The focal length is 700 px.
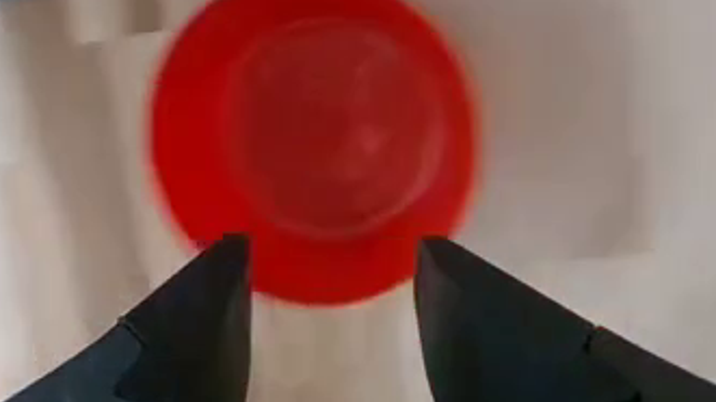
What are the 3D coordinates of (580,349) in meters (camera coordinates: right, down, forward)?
(0.022, 0.015, 0.074)

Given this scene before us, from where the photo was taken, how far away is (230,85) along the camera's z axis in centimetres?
28.7

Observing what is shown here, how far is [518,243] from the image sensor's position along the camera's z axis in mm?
307

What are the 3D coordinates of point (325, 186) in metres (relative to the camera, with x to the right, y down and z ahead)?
(-0.015, -0.006, 0.302)

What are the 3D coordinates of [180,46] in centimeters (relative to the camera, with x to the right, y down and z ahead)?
(-6.7, -5.9, 25.7)

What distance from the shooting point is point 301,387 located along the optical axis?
33.4 centimetres

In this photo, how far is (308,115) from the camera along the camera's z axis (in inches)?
11.64

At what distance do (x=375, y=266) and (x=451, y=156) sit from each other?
0.182 ft

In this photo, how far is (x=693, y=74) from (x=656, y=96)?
1.5 centimetres

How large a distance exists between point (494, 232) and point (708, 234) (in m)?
0.083

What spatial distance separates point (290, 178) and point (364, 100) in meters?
0.046

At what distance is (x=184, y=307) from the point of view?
0.252 ft

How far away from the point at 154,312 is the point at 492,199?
9.52 inches

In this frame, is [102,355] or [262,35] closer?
[102,355]

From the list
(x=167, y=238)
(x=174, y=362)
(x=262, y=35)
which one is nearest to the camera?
(x=174, y=362)

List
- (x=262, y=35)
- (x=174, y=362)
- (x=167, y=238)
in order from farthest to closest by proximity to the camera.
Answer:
1. (x=167, y=238)
2. (x=262, y=35)
3. (x=174, y=362)

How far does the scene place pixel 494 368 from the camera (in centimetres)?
8.1

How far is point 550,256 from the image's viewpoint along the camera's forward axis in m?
0.307

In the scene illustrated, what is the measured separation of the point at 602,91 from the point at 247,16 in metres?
0.145

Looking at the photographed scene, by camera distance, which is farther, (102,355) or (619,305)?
(619,305)

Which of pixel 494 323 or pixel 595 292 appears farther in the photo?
pixel 595 292

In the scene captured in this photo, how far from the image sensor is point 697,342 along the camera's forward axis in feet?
1.017

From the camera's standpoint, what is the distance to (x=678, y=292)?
1.003 feet
